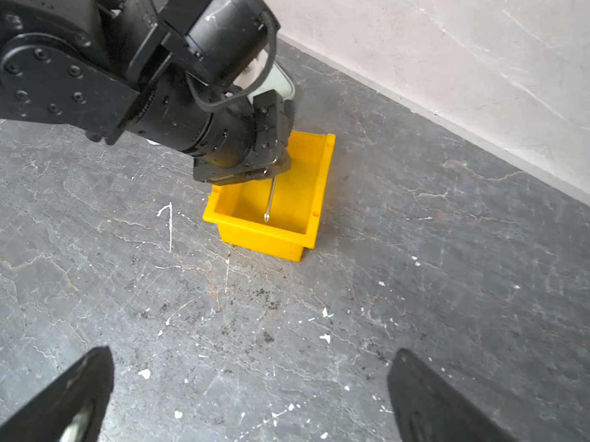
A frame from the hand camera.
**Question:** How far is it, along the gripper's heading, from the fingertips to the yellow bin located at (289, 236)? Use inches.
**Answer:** Roughly 7.1 in

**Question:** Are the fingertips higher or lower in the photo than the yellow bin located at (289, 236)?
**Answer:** Lower

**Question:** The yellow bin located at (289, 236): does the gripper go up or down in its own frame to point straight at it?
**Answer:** Down

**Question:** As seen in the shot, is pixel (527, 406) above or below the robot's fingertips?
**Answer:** Below

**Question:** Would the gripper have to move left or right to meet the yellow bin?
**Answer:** Right

